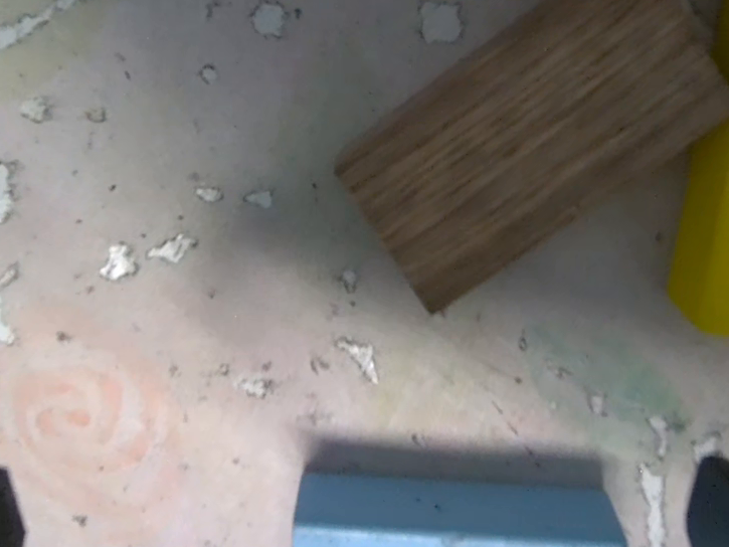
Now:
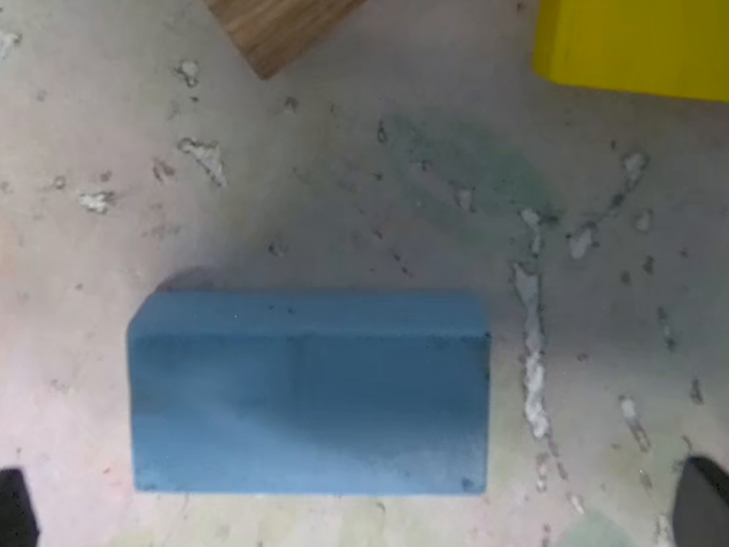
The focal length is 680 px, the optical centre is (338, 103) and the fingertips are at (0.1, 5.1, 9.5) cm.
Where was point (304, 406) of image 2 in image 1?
out of view
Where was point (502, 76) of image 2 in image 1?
[638, 299]
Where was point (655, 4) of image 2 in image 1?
out of view
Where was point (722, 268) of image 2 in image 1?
out of view
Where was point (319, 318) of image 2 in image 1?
[466, 519]
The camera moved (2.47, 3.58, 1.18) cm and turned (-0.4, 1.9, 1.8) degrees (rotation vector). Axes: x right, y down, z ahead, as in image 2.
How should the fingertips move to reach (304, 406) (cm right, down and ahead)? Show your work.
Same point in image 1: out of view, so can't triangulate
Depth ≈ 11.3 cm
Right of the camera ≈ -0.6 cm
Down from the camera ≈ 4.7 cm
From the fingertips = (right, down, depth) - fingertips = (-0.6, 4.7, 11.3) - (0.1, 5.1, 9.5) = (-0.7, -0.4, 1.8) cm
Would closing now pinch that exact spot? no
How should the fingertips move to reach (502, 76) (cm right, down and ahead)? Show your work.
Same point in image 1: (638, 299)
Lens distortion: small, but non-square pixels can throw off triangulation
Depth ≈ 11.8 cm
Right of the camera = (x - centre x) · depth / focal length = (502 - 338) · 11.8 / 680 = 2.8 cm
Down from the camera = (y - centre y) · depth / focal length = (76 - 103) · 11.8 / 680 = -0.5 cm
From the fingertips = (right, down, depth) - fingertips = (2.8, -0.5, 11.8) - (0.1, 5.1, 9.5) = (2.7, -5.6, 2.3) cm
Would closing now pinch that exact spot? no
